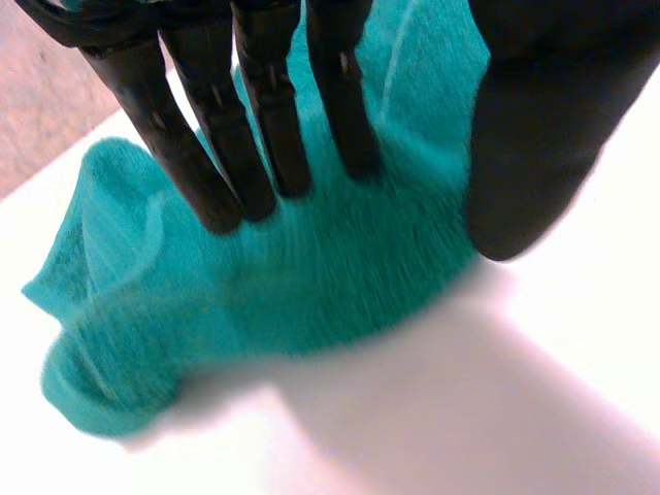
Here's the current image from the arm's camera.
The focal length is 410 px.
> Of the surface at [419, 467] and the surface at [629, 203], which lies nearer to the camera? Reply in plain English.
The surface at [419, 467], it seems.
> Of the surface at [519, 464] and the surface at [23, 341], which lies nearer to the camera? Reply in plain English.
The surface at [519, 464], it seems.
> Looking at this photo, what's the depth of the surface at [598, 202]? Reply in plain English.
About 18.6 centimetres from the camera.
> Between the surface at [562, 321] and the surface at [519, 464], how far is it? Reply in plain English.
Approximately 5.9 centimetres.
